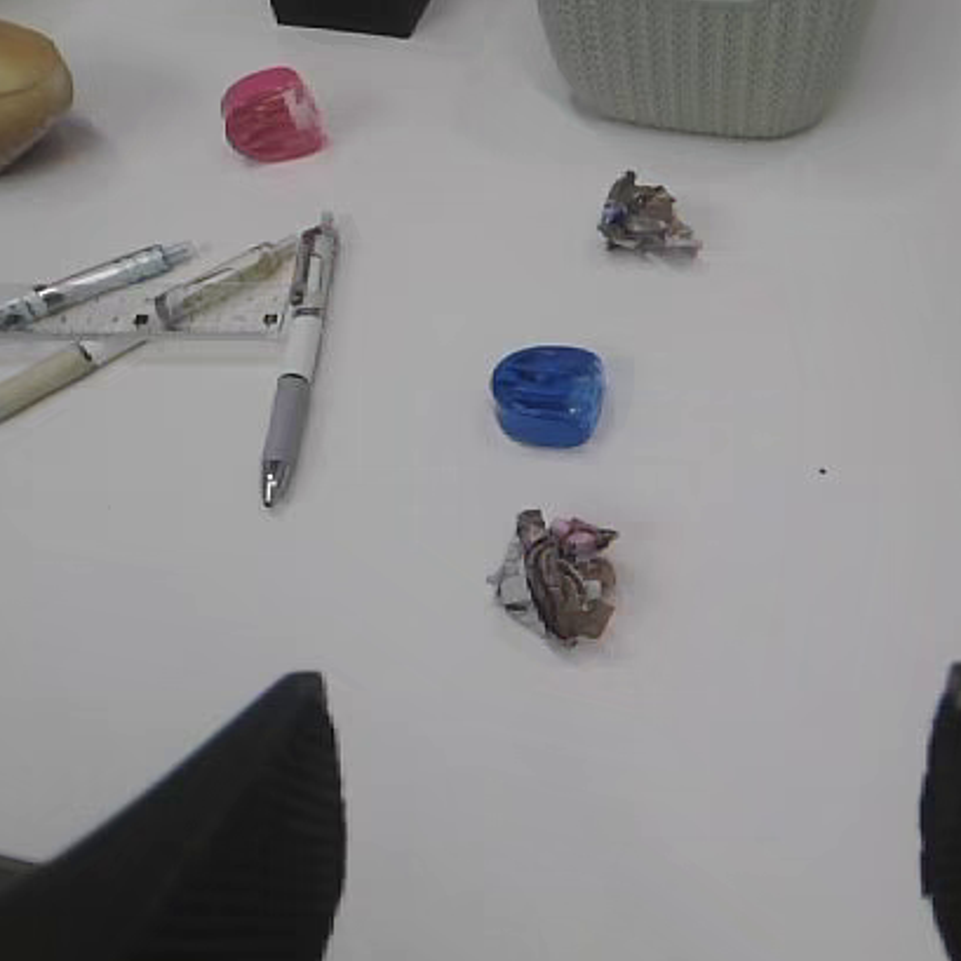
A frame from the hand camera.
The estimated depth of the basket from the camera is 47.8 cm.
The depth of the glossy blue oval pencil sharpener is 42.1 cm.
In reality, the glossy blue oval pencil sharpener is 3.9 cm wide.
